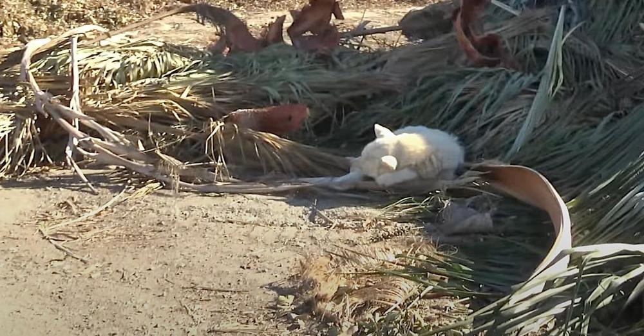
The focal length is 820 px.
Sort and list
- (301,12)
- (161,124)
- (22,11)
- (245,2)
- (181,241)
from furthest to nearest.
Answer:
(245,2) → (22,11) → (301,12) → (161,124) → (181,241)

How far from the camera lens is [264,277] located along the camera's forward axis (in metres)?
3.36

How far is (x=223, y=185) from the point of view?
4.25 metres

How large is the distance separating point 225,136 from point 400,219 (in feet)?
4.00

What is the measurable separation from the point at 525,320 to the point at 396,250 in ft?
3.48

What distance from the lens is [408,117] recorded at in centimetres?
477

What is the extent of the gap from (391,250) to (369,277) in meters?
0.33

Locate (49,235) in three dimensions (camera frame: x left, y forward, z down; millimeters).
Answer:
(1246, 3768, 311)

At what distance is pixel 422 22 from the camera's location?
6.05 metres

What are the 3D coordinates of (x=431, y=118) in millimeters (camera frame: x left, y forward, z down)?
(-626, 4719, -286)

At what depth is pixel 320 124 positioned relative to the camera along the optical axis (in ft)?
16.1

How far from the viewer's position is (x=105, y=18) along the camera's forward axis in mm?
7730

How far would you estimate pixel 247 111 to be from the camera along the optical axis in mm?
4594

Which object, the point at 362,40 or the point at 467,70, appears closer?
the point at 467,70

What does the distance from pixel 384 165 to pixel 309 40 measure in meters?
1.75

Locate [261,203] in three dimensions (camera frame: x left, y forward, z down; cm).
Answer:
(30, 408, 18)

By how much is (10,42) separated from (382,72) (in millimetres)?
3567

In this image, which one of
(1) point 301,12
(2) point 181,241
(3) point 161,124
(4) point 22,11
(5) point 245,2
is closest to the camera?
(2) point 181,241

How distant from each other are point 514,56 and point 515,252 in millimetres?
1829

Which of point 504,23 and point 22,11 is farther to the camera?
point 22,11

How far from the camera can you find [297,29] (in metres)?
5.62

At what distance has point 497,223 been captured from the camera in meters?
3.70

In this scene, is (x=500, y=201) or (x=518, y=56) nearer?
(x=500, y=201)
